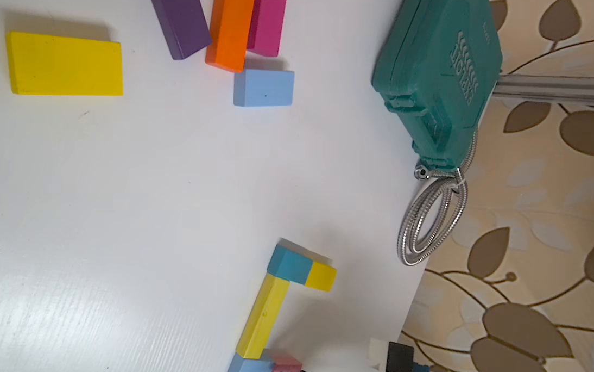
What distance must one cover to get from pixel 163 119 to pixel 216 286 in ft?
0.525

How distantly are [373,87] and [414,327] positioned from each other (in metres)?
0.557

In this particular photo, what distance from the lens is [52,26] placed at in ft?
0.628

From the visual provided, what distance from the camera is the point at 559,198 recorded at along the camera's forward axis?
0.765 metres

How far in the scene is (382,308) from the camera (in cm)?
65.5

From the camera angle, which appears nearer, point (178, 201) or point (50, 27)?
point (50, 27)

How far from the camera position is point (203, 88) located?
0.912 ft

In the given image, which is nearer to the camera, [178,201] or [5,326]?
[5,326]

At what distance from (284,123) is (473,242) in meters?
0.607

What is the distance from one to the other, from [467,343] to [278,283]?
54.2 centimetres

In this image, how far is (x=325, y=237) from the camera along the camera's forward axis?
465 mm

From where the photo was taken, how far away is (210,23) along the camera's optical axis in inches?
10.66

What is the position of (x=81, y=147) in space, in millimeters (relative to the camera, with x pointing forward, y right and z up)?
(215, -140, 24)

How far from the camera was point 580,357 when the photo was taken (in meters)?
0.680

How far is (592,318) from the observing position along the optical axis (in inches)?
27.06

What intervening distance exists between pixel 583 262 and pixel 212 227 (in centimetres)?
69.3

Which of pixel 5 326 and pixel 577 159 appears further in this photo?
pixel 577 159

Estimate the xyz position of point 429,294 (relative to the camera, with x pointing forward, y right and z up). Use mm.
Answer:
(827, 271, -219)

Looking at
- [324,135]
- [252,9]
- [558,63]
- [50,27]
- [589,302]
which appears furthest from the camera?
[558,63]

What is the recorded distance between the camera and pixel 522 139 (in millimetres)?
830

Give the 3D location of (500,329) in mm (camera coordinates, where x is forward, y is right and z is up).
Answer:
(746, 370, -254)

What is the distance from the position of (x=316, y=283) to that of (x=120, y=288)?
24.7 cm

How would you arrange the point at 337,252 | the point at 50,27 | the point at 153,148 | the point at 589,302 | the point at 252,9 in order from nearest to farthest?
the point at 50,27
the point at 153,148
the point at 252,9
the point at 337,252
the point at 589,302
